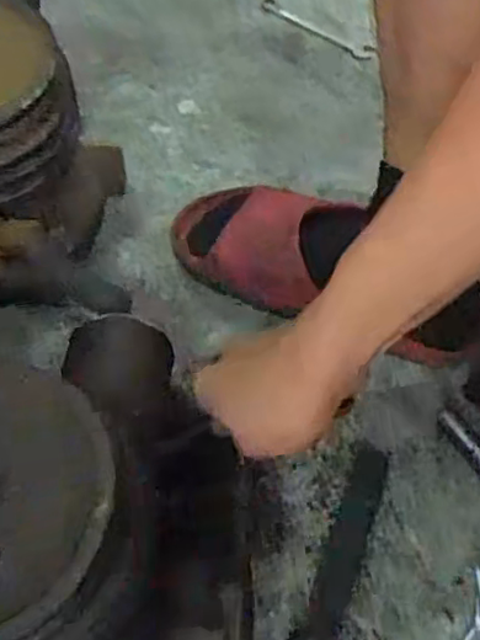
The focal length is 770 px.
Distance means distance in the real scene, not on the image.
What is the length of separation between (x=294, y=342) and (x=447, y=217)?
101 mm

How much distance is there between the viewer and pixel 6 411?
1.391 feet

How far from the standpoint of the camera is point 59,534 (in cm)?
38.4

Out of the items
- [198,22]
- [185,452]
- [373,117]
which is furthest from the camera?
[198,22]

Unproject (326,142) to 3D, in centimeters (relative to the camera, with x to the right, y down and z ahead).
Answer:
(8.8, -18.0, 76.5)

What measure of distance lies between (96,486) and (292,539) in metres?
0.236

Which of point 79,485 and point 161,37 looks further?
point 161,37

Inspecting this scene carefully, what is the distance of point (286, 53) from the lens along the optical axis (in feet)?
2.732

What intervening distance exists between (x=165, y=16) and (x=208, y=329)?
40.5cm

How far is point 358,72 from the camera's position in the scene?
0.808m

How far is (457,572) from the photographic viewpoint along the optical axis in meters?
0.567

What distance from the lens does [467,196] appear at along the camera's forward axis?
11.92 inches

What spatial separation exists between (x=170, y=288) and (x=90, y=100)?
247 millimetres

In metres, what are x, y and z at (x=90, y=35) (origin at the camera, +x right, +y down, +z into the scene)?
(-0.165, -0.314, 0.839)

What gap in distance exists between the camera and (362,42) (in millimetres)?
829

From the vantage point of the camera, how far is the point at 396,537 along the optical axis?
584 millimetres

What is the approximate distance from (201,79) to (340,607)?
0.538 m

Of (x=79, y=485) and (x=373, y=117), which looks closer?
(x=79, y=485)

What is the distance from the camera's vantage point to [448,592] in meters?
0.561

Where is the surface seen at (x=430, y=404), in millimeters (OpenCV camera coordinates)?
(157, 69, 630)

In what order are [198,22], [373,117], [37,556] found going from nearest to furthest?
[37,556]
[373,117]
[198,22]

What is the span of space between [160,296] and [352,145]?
25.2cm

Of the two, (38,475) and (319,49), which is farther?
(319,49)
